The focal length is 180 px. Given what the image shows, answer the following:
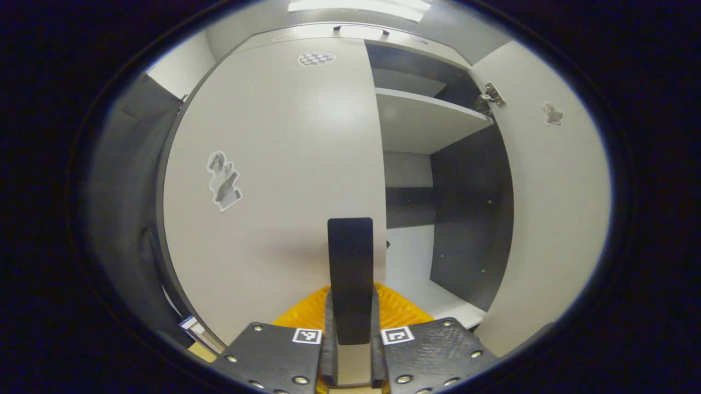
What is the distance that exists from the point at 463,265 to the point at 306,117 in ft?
1.447

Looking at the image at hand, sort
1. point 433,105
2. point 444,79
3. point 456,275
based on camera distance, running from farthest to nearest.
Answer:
point 456,275 > point 444,79 > point 433,105

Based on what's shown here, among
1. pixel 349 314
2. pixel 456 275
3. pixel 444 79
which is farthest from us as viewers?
pixel 456 275

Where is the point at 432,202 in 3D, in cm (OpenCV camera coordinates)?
(23.2, 0.9, 45.1)

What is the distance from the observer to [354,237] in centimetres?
11.4

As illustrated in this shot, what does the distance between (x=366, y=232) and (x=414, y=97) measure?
0.666 ft

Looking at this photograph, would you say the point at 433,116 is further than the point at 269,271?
Yes

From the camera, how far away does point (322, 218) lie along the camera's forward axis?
150 mm

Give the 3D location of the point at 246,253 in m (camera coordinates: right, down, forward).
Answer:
(-0.097, 0.058, 0.138)

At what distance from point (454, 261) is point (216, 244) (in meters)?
0.467

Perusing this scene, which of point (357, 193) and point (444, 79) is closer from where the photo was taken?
point (357, 193)

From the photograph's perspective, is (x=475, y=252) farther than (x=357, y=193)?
Yes

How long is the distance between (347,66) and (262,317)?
36.1 cm

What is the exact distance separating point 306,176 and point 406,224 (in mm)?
358

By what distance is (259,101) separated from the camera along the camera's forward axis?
149 mm

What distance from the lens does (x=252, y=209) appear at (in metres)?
0.142

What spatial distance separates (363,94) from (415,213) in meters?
0.366

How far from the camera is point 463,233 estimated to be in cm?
33.4

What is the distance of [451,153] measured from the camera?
0.362 metres

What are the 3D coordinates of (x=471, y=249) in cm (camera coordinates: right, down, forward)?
(26.8, 12.5, 30.0)

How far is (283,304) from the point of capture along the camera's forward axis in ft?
0.452

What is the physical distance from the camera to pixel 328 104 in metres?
0.159

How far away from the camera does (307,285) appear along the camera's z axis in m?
0.143
